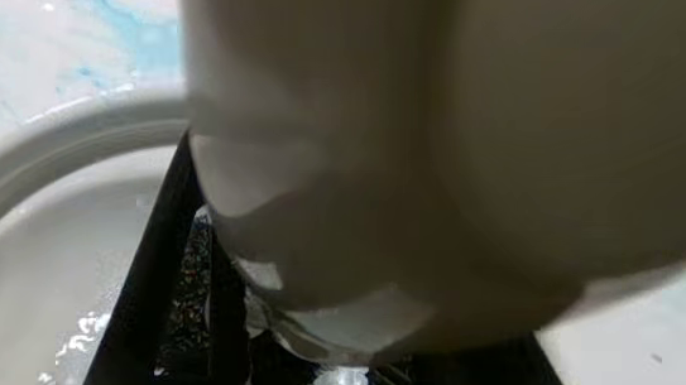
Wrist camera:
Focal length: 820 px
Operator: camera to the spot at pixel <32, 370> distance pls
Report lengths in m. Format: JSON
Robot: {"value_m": 0.398}
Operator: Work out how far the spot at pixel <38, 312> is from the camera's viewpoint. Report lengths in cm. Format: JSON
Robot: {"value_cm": 39.2}
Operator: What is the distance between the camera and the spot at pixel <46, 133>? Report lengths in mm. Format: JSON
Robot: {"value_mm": 312}
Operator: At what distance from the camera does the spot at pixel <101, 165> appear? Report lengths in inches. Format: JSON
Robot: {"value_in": 14.4}
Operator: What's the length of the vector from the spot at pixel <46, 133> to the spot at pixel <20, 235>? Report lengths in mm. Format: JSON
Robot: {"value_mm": 72}
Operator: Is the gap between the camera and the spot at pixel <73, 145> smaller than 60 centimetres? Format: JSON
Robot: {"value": true}
